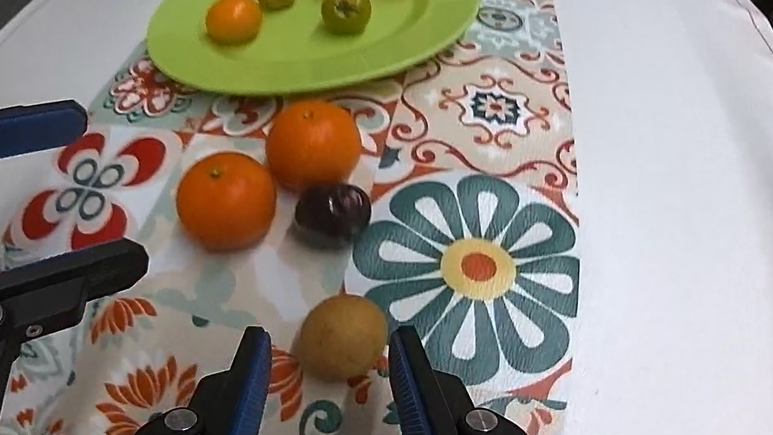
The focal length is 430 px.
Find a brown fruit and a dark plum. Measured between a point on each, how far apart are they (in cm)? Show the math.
Brown fruit: pixel (343, 337), depth ≈ 12.8 cm
Dark plum: pixel (332, 214), depth ≈ 15.4 cm
Gap across the image ≈ 3.8 cm
Depth gap = 15.4 - 12.8 = 2.6 cm
Total distance = sqrt(gap across the image^2 + depth gap^2) = sqrt(3.8^2 + 2.6^2) = 4.6 cm
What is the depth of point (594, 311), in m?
0.142
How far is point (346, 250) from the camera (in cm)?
17.0
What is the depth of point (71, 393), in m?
0.148
